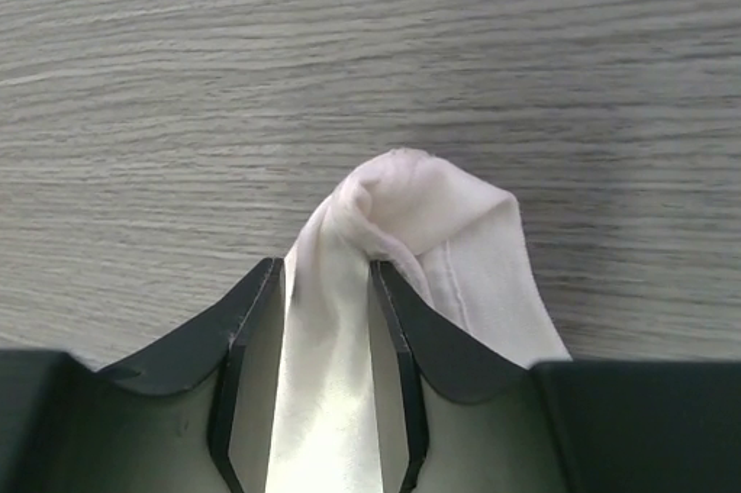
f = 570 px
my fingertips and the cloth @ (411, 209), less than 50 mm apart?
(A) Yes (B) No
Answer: A
